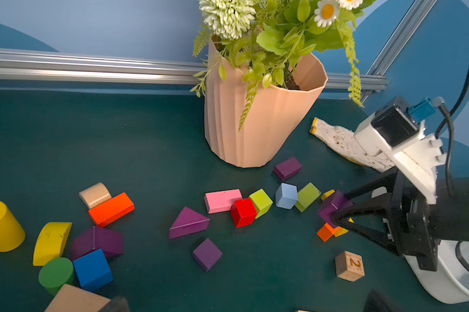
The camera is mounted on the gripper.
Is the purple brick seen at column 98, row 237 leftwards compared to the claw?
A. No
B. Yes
B. Yes
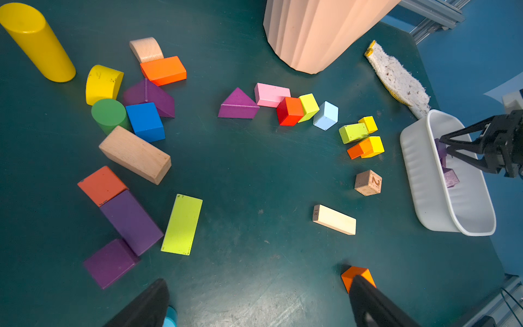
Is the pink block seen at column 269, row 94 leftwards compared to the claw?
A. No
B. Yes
A. No
